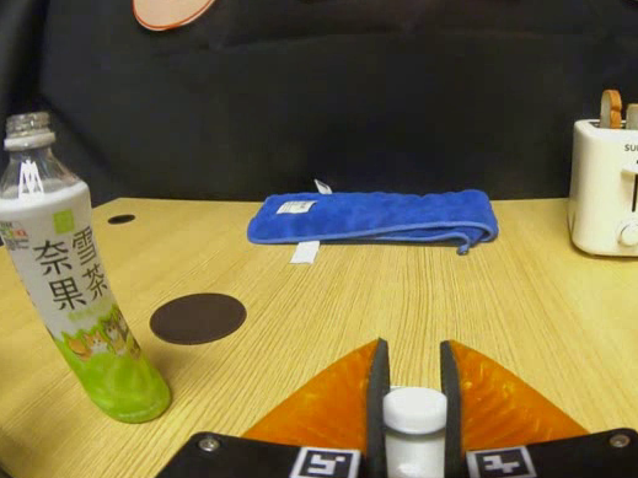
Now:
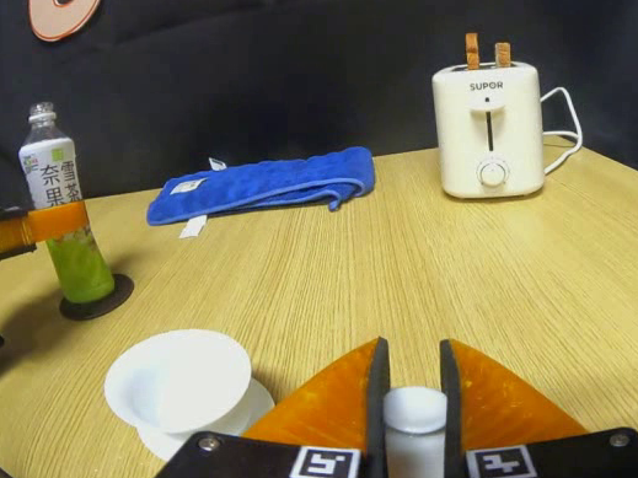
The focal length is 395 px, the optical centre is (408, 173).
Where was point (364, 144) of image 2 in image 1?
[480, 187]
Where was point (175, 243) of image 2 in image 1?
[287, 268]
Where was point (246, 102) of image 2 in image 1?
[366, 127]
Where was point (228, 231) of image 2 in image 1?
[347, 262]
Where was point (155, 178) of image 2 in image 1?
[250, 191]
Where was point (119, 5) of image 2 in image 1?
[235, 5]
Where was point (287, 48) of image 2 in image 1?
[418, 78]
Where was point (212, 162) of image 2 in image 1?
[317, 184]
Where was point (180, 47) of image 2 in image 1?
[302, 59]
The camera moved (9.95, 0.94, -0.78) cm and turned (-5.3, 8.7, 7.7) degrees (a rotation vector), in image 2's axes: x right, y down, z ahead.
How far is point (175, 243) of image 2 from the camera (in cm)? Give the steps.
Same point in image 1: (287, 268)
Lens distortion: too large to triangulate
Depth by eye ≈ 42.4 cm
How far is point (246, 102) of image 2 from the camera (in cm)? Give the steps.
Same point in image 1: (366, 127)
Lens distortion: too large to triangulate
Depth by eye ≈ 64.4 cm
